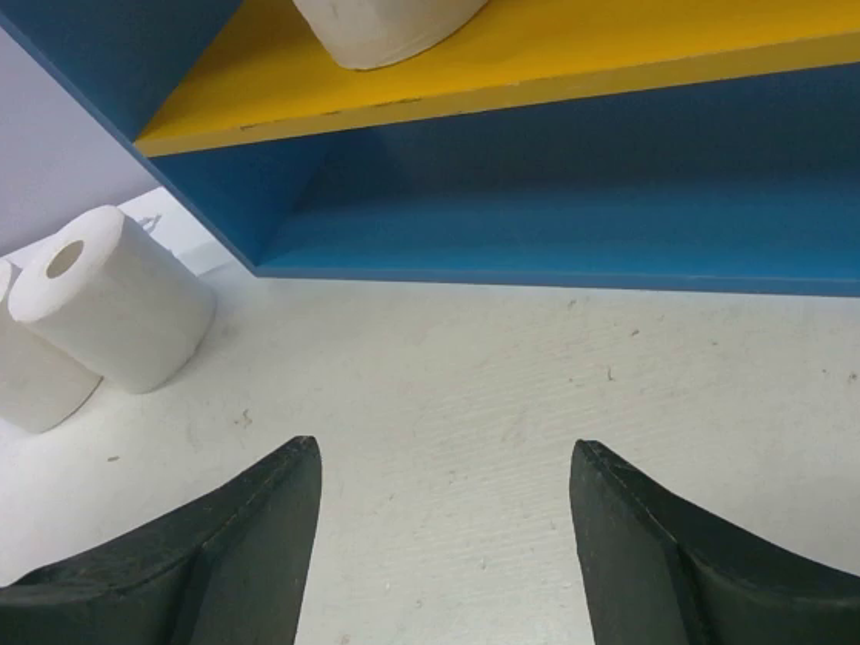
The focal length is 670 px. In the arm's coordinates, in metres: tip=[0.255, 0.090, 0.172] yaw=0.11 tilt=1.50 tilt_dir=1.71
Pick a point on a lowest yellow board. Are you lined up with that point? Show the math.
Lowest yellow board: pixel (540, 50)
Where the gripper would land if lowered vertically: (630, 633)
Error right in the image ≈ 0.027 m, after correcting for the viewing angle (in raw pixels, the point is left of the landing spot)
Error up in the image ≈ 0.207 m
Image right, in the arm's axes = (cos(yaw), sin(yaw)) = (cos(0.11), sin(0.11)) = (0.994, 0.110)
Image up, in the arm's axes = (-sin(yaw), cos(yaw)) = (-0.110, 0.994)
Move = error right × image right + error up × image up = 0.027 × (0.994, 0.110) + 0.207 × (-0.110, 0.994) = (0.004, 0.209) m
Goal = tip + move = (0.255, 0.090) + (0.004, 0.209) = (0.259, 0.299) m
Distance to move = √(0.004² + 0.209²) = 0.209 m
Lined up (within 0.02 m)? 0.209 ≥ 0.02, so no
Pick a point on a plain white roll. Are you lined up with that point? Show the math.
Plain white roll: pixel (110, 299)
Where the gripper would land if lowered vertically: (630, 633)
Error right in the image ≈ -0.314 m
Error up in the image ≈ 0.242 m
Image right, in the arm's axes = (cos(yaw), sin(yaw)) = (cos(0.11), sin(0.11)) = (0.994, 0.110)
Image up, in the arm's axes = (-sin(yaw), cos(yaw)) = (-0.110, 0.994)
Move = error right × image right + error up × image up = -0.314 × (0.994, 0.110) + 0.242 × (-0.110, 0.994) = (-0.339, 0.206) m
Goal = tip + move = (0.255, 0.090) + (-0.339, 0.206) = (-0.084, 0.296) m
Distance to move = √((-0.339)² + 0.206²) = 0.397 m
Lined up (within 0.02 m)? 0.397 ≥ 0.02, so no
